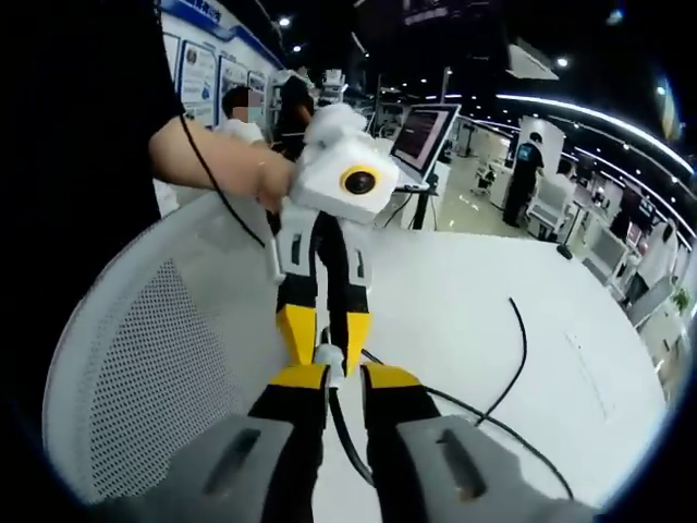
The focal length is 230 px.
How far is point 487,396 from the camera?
10.11 inches

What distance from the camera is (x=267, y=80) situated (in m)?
2.800

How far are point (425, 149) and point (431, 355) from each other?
530 millimetres

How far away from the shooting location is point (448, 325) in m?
0.377

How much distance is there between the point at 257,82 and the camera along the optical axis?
253.4 cm

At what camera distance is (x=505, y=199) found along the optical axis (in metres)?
3.217

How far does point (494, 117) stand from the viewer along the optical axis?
3969 mm

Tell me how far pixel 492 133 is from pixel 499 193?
2076 mm

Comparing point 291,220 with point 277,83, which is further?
point 277,83

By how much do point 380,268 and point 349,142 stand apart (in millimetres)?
382

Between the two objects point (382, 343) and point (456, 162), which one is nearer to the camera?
point (382, 343)

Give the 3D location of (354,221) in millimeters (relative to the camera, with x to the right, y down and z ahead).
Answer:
(5, -35, 189)

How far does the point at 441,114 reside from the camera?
20.07 inches

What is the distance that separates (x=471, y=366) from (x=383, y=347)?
0.491 ft

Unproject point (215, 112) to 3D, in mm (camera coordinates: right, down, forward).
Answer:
(-1443, -1624, 1768)

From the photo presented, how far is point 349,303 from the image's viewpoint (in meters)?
0.165

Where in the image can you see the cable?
(340, 418)

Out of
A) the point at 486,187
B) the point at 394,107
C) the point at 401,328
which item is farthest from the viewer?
the point at 394,107
